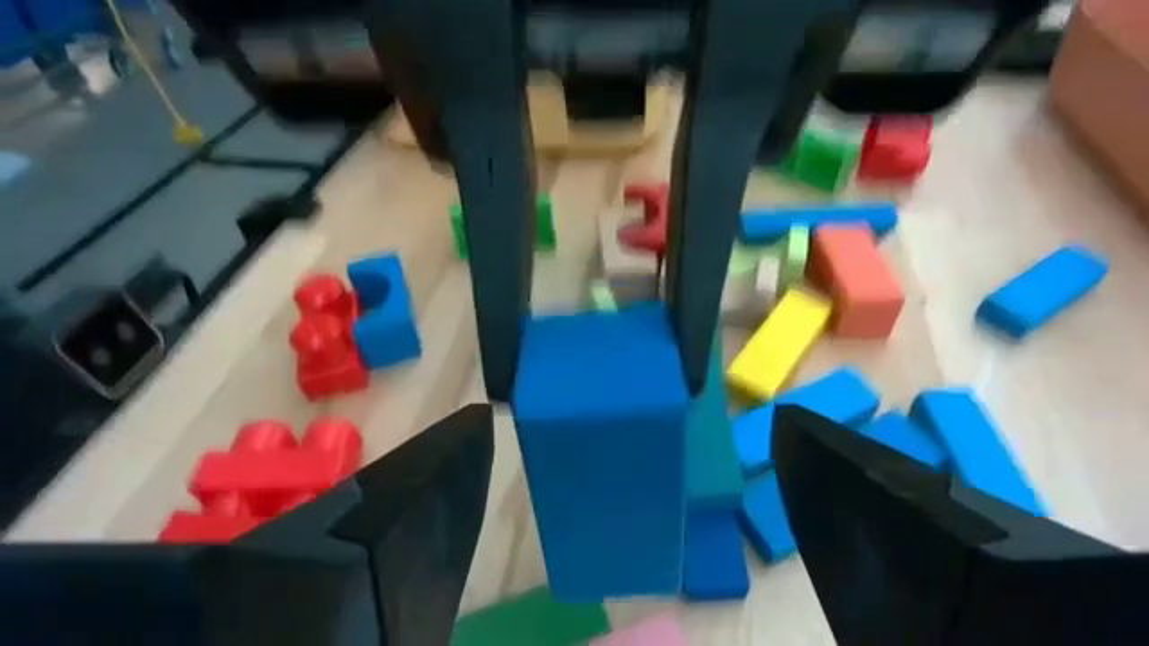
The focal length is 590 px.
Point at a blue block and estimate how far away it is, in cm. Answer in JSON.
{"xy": [1031, 298], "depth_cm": 30.1}
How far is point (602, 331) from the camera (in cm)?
11.4
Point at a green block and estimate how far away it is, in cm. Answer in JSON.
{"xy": [819, 162], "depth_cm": 39.4}
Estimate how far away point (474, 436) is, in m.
0.092
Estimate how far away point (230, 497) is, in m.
0.234
